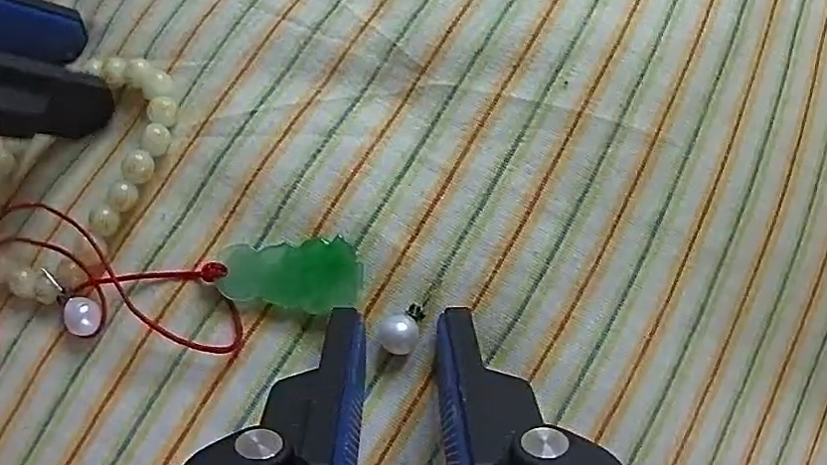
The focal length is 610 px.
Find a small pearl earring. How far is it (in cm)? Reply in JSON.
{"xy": [399, 334], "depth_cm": 11.9}
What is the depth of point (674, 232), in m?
0.128
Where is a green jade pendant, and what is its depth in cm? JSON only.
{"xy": [299, 274], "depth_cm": 12.5}
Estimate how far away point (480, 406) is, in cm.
8.6
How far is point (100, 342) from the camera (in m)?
0.121
